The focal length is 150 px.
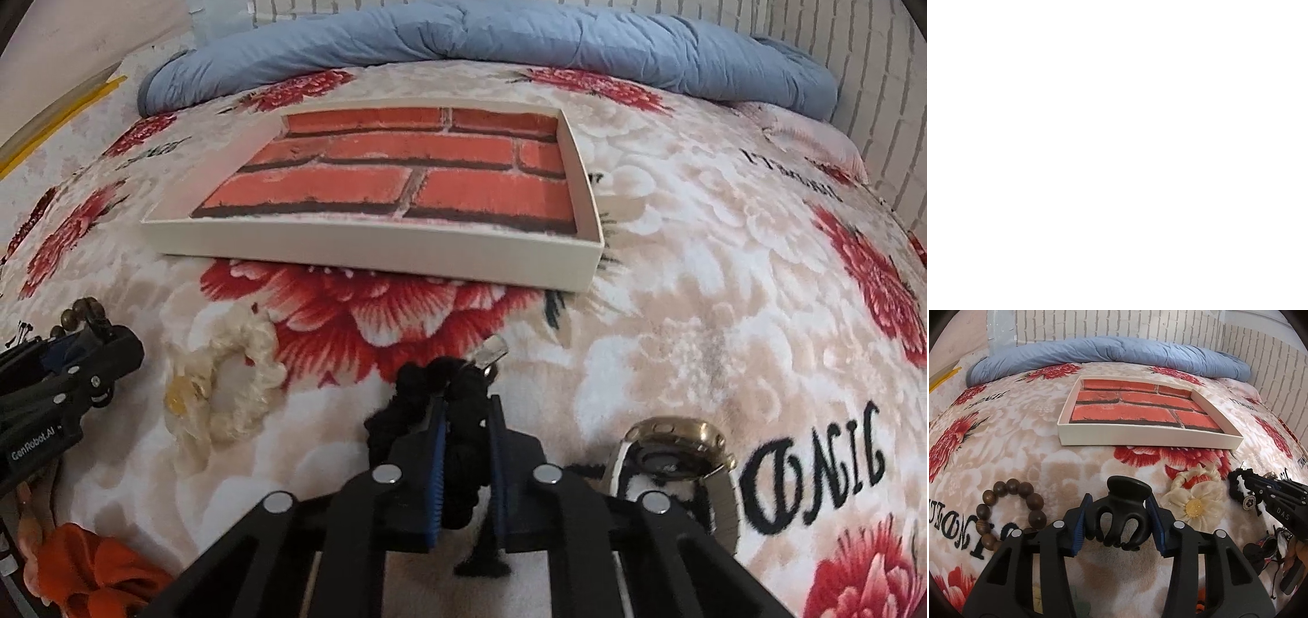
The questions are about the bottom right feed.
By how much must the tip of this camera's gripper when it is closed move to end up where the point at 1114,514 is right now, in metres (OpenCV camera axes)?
(-0.002, 0.000, -0.040)

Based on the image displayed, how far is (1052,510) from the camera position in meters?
0.132

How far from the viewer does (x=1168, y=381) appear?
467 mm

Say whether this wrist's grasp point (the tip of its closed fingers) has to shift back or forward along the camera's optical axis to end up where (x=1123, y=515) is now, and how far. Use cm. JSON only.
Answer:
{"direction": "back", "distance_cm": 4.1}

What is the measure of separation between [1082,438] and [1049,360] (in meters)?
0.670

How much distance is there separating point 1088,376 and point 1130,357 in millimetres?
452

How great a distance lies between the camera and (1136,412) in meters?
0.267

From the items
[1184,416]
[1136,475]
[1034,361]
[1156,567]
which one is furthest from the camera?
[1034,361]

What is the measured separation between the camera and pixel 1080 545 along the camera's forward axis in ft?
0.239

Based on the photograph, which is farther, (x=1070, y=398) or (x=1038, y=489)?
(x=1070, y=398)

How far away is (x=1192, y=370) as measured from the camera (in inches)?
26.35

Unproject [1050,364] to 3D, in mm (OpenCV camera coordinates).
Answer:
(-347, -490, 564)

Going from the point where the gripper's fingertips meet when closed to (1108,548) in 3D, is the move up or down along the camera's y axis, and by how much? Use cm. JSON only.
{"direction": "down", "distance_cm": 4.3}

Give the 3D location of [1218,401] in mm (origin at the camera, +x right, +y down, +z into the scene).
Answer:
(345, -205, 387)

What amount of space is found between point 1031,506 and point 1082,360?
738 mm

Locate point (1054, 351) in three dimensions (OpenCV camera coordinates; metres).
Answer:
(-0.323, -0.548, 0.533)

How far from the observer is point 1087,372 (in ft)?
1.520

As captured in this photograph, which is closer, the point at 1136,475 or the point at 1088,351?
the point at 1136,475

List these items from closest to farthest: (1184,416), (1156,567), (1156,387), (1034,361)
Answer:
1. (1156,567)
2. (1184,416)
3. (1156,387)
4. (1034,361)

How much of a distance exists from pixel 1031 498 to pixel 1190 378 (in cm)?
77.8

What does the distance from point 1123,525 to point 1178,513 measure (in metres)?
0.072

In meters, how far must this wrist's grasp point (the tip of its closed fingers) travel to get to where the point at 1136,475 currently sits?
0.051

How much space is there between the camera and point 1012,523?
113 millimetres

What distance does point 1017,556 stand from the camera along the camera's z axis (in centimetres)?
4.5

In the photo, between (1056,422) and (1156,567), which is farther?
(1056,422)

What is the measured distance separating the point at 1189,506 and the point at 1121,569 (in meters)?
0.086

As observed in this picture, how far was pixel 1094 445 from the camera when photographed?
0.200m
